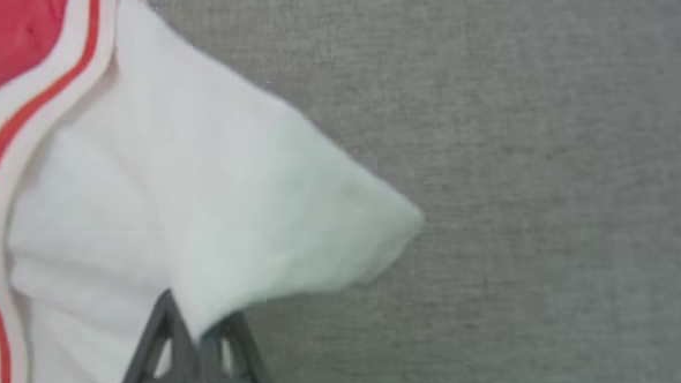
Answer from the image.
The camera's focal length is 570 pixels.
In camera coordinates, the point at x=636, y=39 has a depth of 17.9 cm.
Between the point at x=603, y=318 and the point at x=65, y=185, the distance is 13.4 cm.
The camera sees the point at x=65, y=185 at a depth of 11.6 cm.
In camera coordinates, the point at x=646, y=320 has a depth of 15.7 cm.
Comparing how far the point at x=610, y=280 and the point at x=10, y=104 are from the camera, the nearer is the point at x=10, y=104.
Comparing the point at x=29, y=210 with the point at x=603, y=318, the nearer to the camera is the point at x=29, y=210.
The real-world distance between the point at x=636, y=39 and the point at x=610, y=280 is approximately 6.7 cm.
